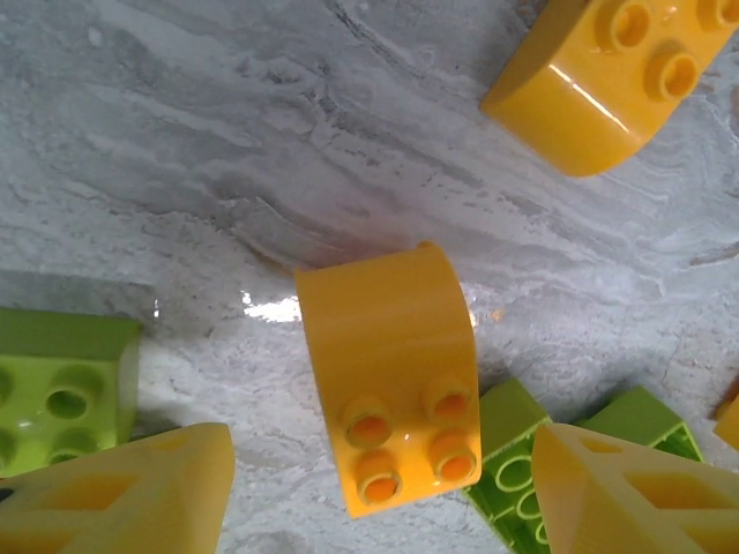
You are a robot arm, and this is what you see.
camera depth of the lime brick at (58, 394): 94 mm.
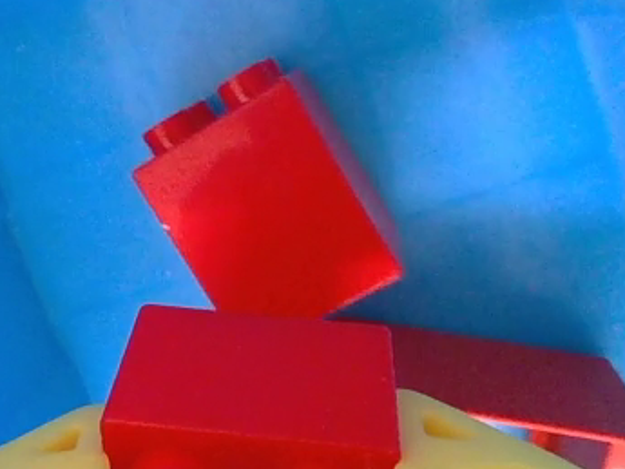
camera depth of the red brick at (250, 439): 73 mm.
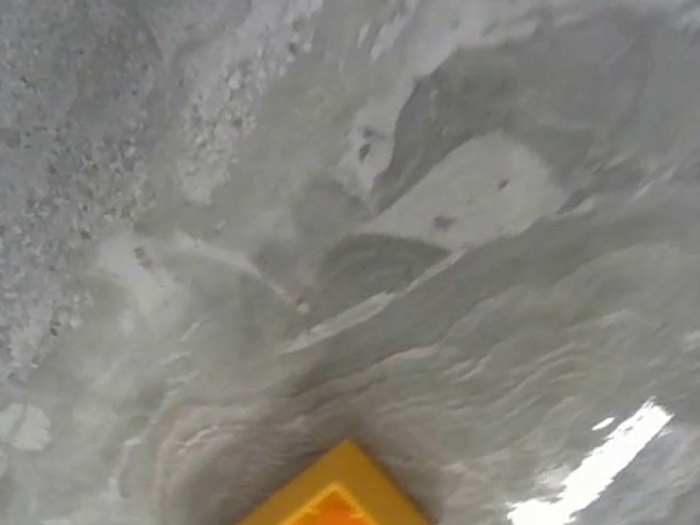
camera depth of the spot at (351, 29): 133 mm.
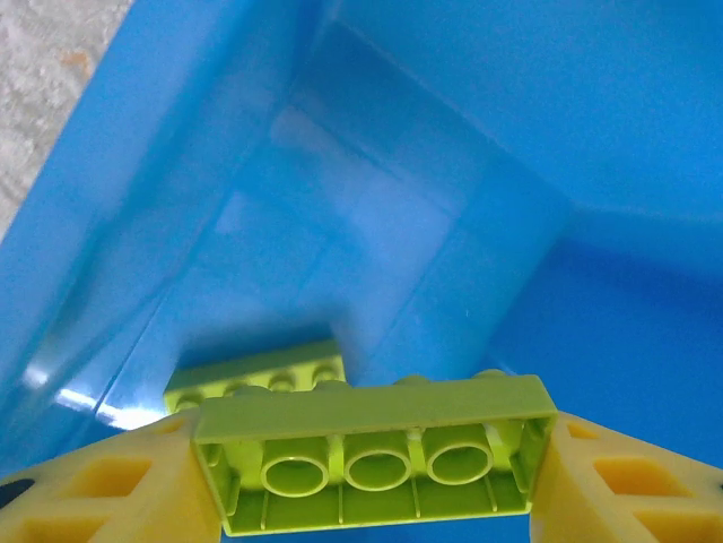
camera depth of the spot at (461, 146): 174 mm.
